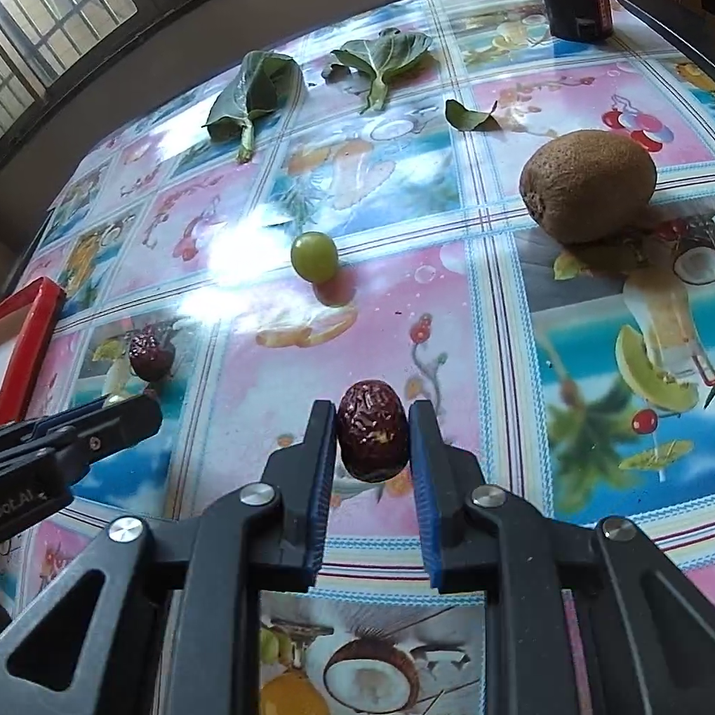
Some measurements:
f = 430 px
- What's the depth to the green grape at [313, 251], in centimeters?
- 20 centimeters
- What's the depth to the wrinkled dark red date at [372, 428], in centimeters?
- 11 centimeters
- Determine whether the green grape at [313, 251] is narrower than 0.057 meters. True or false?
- true
